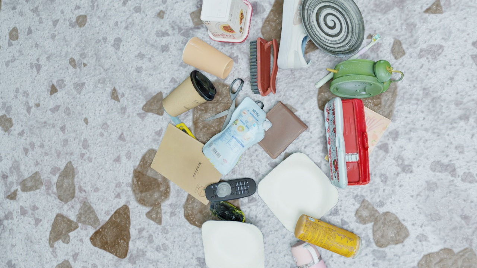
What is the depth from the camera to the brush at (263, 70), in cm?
87.5
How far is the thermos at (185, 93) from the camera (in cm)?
92.9
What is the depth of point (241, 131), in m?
0.859
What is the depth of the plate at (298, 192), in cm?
85.3
